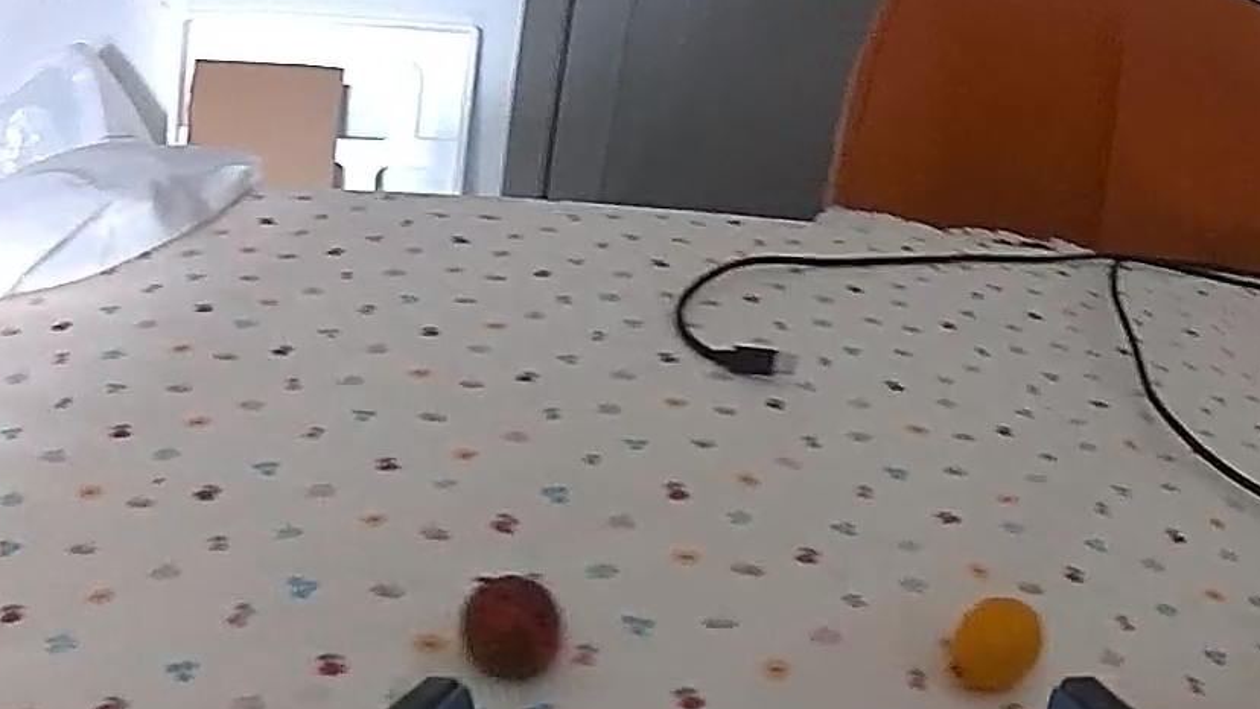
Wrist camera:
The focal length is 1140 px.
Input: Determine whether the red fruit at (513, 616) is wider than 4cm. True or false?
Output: False.
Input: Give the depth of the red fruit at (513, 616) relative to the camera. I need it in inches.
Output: 10in.
